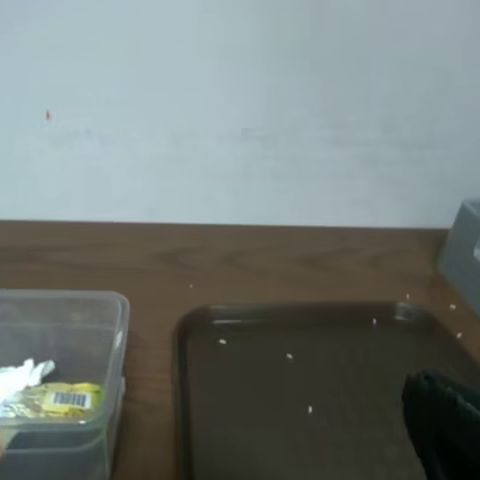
(1) What lateral correction lines the TCP up with the white tissue located at (x=10, y=379)? [inches] Round it. Number only. Positive means right.
Solution: -6
(2) Looking at this photo, what's the depth of the white tissue located at (x=10, y=379)? [inches] Round it. Number only.
Solution: 15
